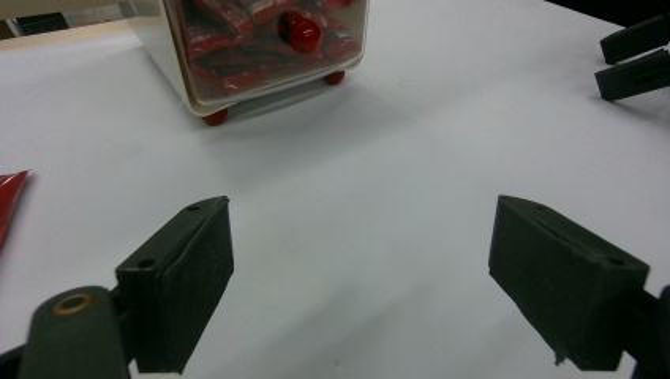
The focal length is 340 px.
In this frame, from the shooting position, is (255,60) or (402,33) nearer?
(255,60)

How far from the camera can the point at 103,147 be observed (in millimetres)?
197

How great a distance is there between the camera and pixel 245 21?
17.7 cm

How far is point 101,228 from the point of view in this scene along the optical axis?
15.8cm

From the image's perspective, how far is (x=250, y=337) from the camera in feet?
0.42

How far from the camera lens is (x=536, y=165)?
203 mm

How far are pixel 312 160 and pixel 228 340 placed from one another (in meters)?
0.10

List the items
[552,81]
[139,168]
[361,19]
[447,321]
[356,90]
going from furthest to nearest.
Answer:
[552,81] → [356,90] → [361,19] → [139,168] → [447,321]

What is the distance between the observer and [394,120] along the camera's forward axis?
228 mm

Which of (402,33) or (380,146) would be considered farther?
(402,33)

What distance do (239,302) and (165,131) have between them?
127 millimetres

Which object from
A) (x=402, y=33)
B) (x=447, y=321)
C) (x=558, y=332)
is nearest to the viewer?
(x=558, y=332)

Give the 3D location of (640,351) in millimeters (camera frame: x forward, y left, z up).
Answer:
(61, -55, -29)

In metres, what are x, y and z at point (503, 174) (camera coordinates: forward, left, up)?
(0.196, -0.098, 0.008)

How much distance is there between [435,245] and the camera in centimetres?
15.9

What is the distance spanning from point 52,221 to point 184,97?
0.288 ft

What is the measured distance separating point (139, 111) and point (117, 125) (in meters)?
0.02

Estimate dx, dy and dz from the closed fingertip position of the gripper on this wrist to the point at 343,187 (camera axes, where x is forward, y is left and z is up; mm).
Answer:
(71, 5, 8)

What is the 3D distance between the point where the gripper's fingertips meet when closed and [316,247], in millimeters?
51

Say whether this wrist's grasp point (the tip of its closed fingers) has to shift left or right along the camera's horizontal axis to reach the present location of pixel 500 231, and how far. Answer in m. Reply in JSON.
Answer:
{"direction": "right", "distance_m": 0.032}

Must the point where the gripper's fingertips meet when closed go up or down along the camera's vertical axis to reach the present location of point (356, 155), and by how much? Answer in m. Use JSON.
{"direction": "up", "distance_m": 0.026}

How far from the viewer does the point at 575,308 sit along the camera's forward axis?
66 mm

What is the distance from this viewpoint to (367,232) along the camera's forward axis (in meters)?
0.16

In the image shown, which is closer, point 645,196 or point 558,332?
point 558,332

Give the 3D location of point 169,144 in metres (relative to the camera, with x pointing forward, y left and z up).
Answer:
(0.201, 0.096, 0.026)

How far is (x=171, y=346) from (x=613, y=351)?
0.279ft

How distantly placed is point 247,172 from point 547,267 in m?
0.15
